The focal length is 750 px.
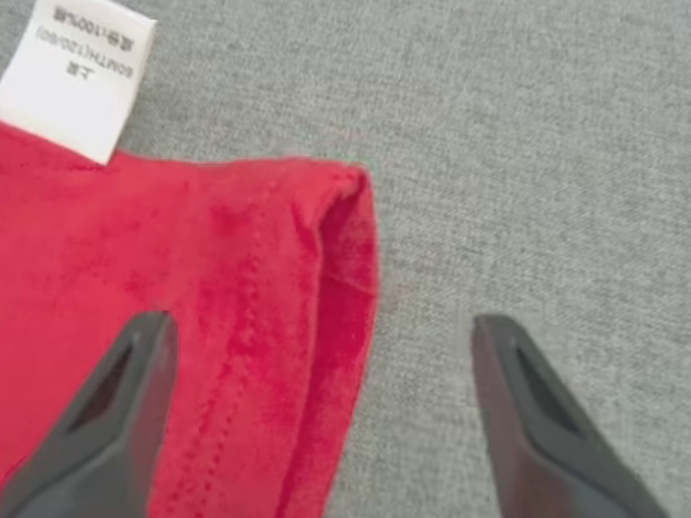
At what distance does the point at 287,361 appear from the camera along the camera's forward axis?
13.3 centimetres

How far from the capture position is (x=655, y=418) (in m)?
0.145

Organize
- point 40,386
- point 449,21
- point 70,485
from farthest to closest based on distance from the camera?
point 449,21 > point 40,386 > point 70,485

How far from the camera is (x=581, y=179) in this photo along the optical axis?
6.87 inches

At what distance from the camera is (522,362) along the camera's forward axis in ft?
0.312

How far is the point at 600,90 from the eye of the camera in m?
0.192

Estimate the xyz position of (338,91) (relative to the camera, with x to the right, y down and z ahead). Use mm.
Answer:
(-2, -40, 180)

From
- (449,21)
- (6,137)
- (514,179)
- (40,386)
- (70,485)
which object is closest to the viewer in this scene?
(70,485)

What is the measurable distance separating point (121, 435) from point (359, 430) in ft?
0.206

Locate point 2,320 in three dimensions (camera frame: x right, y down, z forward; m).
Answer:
(-0.064, 0.011, 0.135)

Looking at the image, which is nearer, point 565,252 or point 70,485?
point 70,485

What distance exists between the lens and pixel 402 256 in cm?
15.7

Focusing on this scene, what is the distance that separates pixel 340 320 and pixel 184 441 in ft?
0.121

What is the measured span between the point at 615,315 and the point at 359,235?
0.181ft

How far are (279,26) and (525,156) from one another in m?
0.070

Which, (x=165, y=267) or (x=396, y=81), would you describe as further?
(x=396, y=81)

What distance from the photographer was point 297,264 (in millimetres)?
134

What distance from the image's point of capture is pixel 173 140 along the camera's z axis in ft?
0.543

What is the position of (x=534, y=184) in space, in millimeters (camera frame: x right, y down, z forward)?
(42, -17, 172)

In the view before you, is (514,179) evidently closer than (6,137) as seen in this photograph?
No

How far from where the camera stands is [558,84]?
0.192 meters

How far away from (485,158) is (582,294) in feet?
0.127

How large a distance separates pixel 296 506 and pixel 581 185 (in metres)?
0.097
